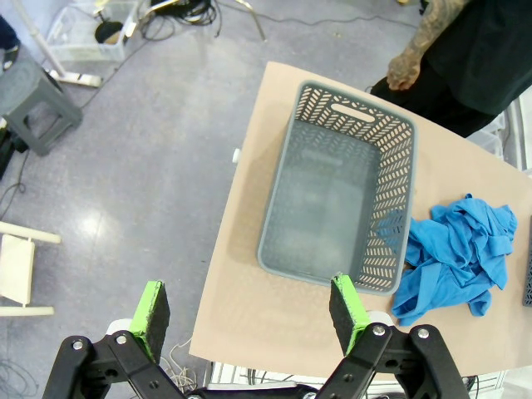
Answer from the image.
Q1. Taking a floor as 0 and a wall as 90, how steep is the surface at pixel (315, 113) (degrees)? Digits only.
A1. 87

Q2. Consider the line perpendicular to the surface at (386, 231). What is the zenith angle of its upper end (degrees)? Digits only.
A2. 88

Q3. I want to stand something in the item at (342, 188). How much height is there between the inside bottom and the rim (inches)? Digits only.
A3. 4.7

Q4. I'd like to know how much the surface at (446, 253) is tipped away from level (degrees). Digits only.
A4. 25

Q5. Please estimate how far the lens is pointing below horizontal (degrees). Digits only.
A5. 77

